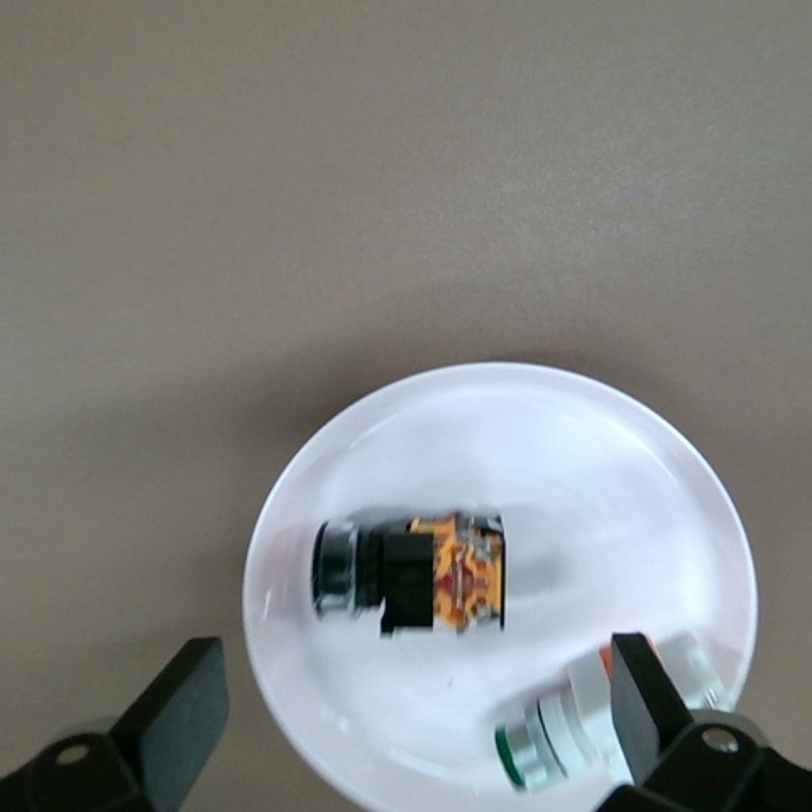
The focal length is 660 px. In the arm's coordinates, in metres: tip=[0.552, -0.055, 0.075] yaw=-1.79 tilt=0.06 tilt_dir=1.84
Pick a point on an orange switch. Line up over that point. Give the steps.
Orange switch: pixel (415, 577)
Spot straight below the gripper: (438, 553)
Error right in the image ≈ -0.007 m
Error up in the image ≈ -0.008 m
Image right, in the arm's axes = (cos(yaw), sin(yaw)) = (cos(-1.79), sin(-1.79)) = (-0.217, -0.976)
Image up, in the arm's axes = (-sin(yaw), cos(yaw)) = (0.976, -0.217)
Move = error right × image right + error up × image up = -0.007 × (-0.217, -0.976) + (-0.008) × (0.976, -0.217) = (-0.006, 0.009) m
Target = tip + move = (0.552, -0.055) + (-0.006, 0.009) = (0.546, -0.046) m
Length of the move = √((-0.006)² + 0.009²) = 0.011 m
Lined up to begin with (within 0.02 m)? 0.011 < 0.02, so yes
